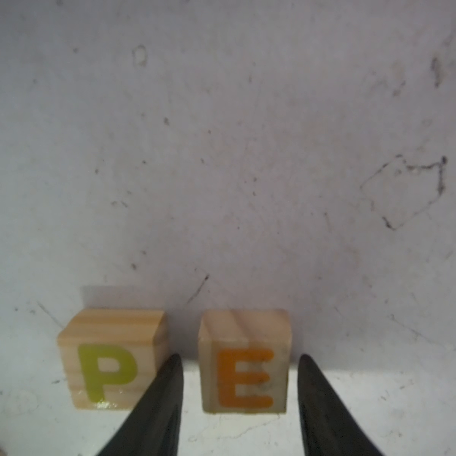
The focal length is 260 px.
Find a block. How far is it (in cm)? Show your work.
Position in the image: (245, 339)
Opposite edges: (199, 361), (289, 361)
Apparent span = 289 - 199 = 90 px
Physical span: about 2.9 cm
Depth = focal length * physical span / apparent span = 260 * 2.9 / 90 = 8.4 cm
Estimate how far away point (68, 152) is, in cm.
7.6
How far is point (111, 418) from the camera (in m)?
0.11
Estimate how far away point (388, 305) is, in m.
0.09
